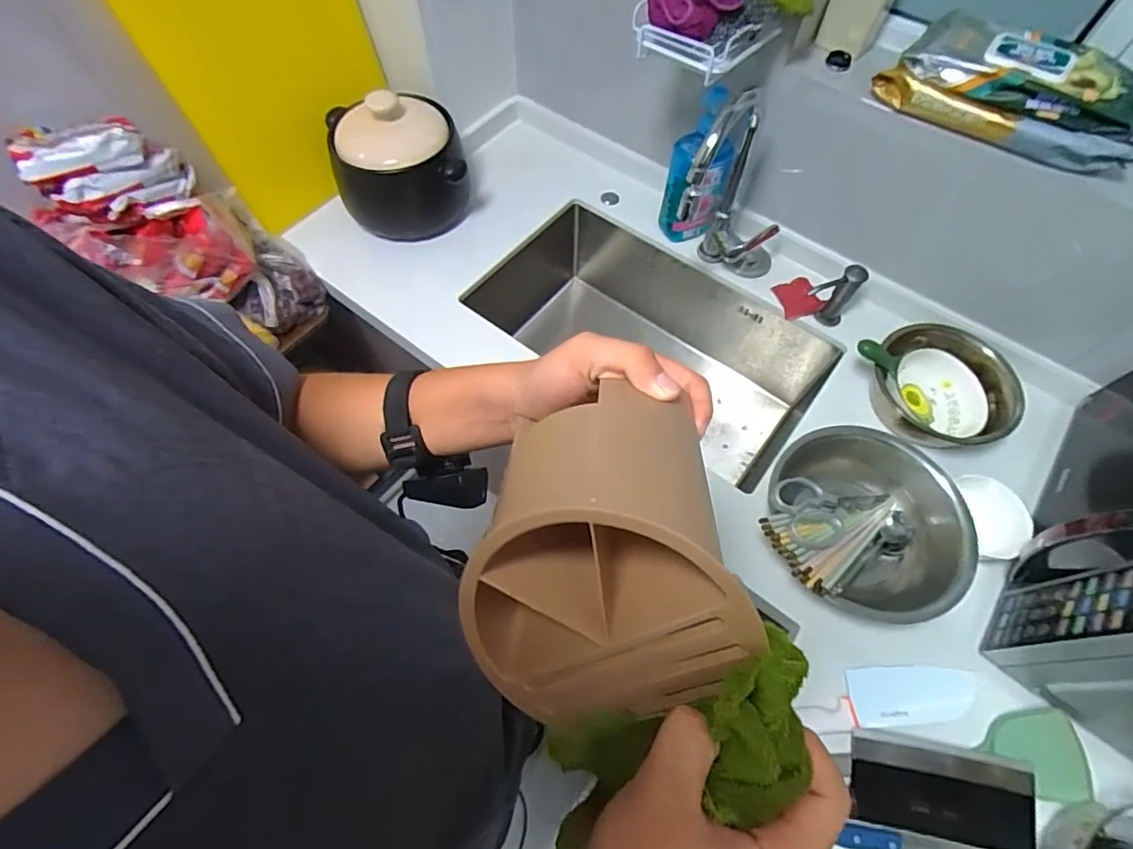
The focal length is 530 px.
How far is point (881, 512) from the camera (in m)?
0.67
